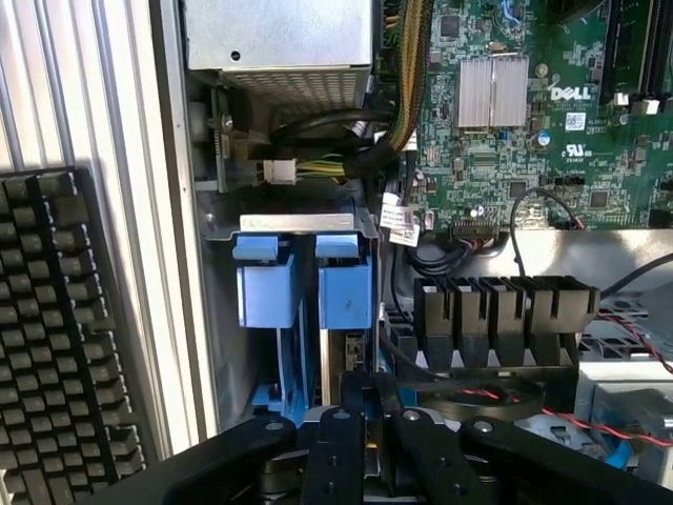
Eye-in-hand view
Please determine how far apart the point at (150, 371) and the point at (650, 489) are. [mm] 365 millimetres
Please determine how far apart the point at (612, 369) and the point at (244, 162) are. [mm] 234 millimetres
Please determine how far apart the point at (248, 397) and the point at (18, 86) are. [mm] 287 millimetres
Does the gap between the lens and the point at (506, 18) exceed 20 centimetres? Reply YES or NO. YES
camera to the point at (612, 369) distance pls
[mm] 238 millimetres
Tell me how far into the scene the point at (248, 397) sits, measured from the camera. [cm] 23 centimetres
